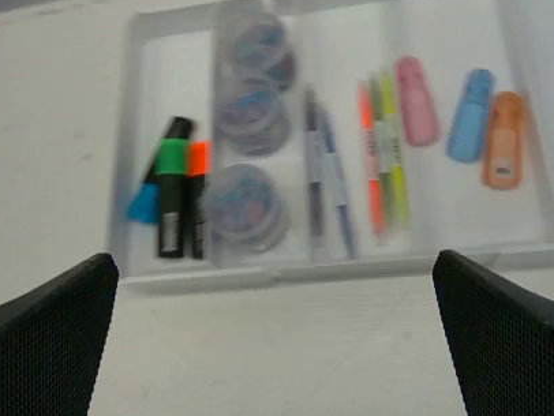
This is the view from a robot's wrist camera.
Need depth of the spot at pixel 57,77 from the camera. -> Depth: 56.4 centimetres.
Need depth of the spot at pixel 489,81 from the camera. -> Depth: 44.7 centimetres.
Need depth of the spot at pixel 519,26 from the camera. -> Depth: 46.4 centimetres.
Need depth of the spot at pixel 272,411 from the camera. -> Depth: 41.4 centimetres.
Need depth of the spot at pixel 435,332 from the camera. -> Depth: 40.7 centimetres.
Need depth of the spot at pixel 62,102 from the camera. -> Depth: 55.3 centimetres.
